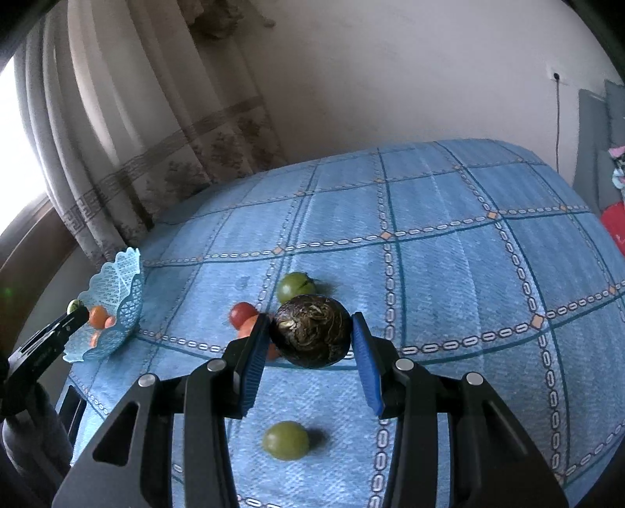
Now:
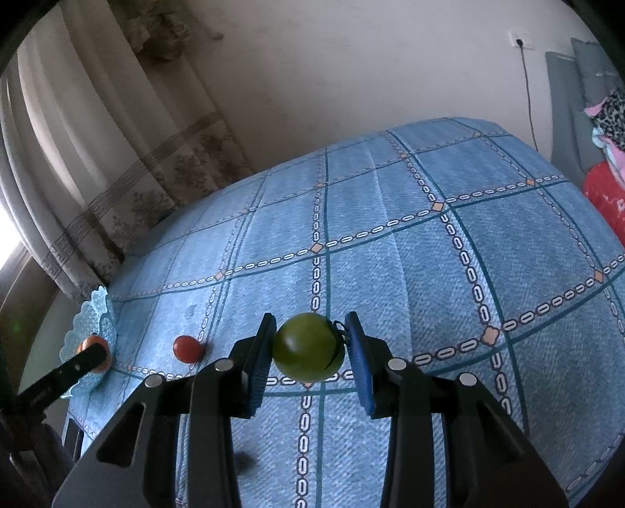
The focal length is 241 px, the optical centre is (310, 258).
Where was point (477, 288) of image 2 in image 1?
[526, 284]
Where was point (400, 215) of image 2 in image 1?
[461, 218]
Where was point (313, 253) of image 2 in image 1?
[383, 239]
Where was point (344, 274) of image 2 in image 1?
[415, 261]
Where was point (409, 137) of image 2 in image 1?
[459, 151]
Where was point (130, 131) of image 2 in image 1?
[174, 100]
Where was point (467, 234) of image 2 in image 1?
[517, 242]
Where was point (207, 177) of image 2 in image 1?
[244, 159]
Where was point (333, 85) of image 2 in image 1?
[377, 90]
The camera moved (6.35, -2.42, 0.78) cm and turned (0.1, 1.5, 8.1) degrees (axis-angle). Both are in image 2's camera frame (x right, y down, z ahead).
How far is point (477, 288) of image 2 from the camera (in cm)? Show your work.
In image 1: (526, 284)
Lens distortion: too large to triangulate
Estimated depth ≈ 13.8 cm
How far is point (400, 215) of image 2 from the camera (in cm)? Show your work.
In image 1: (461, 218)
Lens distortion: too large to triangulate
Estimated depth ≈ 21.8 cm
